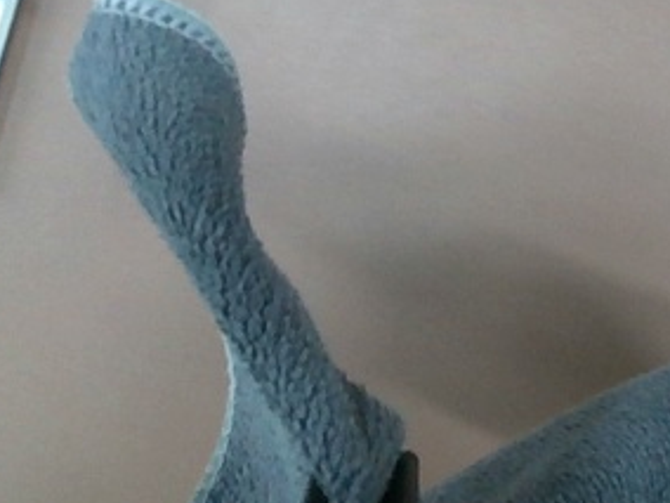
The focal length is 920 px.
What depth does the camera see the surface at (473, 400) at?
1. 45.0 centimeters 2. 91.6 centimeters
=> 1. 45.0 centimeters
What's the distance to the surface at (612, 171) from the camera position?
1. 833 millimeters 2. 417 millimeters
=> 2. 417 millimeters
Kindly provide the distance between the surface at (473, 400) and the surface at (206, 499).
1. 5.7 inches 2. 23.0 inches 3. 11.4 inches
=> 3. 11.4 inches
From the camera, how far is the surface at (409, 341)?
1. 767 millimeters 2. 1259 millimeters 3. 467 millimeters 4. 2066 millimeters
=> 3. 467 millimeters
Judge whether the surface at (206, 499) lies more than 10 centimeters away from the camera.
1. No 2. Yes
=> 2. Yes
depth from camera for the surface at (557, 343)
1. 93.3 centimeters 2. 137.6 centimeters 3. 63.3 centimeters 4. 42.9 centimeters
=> 4. 42.9 centimeters
